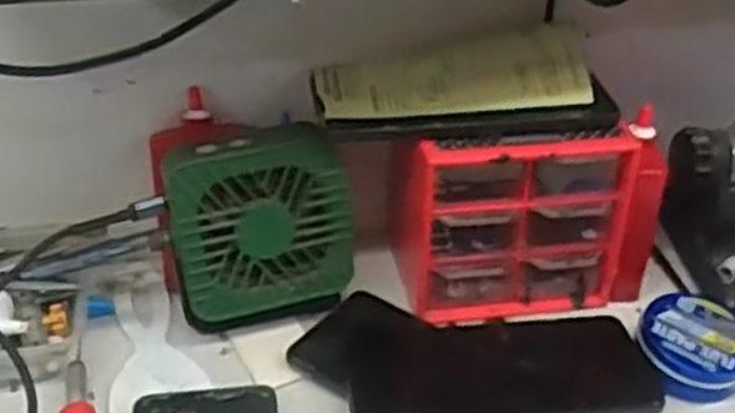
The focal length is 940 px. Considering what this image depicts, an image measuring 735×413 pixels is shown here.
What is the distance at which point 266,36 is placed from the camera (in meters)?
0.55

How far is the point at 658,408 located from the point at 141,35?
1.165 ft

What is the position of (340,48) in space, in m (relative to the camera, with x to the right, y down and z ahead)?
(-0.016, -0.093, 0.551)

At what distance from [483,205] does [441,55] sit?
0.297 feet

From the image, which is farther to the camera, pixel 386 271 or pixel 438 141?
pixel 386 271

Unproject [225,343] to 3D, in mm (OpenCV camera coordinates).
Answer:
(-83, 80, 554)

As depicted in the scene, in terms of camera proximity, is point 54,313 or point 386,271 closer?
point 54,313

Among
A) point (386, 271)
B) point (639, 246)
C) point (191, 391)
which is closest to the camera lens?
point (191, 391)

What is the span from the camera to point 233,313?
0.54m

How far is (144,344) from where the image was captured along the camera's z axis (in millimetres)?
550

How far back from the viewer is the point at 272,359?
536mm

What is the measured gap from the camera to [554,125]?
52.7cm

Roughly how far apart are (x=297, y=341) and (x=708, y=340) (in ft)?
0.76

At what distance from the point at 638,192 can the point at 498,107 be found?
0.10 metres

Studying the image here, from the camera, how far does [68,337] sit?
1.726ft

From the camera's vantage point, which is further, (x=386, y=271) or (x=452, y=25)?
(x=386, y=271)

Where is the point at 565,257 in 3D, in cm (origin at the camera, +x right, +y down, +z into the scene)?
(11.8, 3.0, 55.8)

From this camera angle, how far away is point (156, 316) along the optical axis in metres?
0.57

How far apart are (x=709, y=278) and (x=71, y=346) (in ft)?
1.24

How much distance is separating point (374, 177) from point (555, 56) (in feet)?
0.53

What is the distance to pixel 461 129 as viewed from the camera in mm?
519

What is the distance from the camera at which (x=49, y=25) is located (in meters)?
0.54

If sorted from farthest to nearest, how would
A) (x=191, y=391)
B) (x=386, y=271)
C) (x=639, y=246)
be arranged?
(x=386, y=271)
(x=639, y=246)
(x=191, y=391)
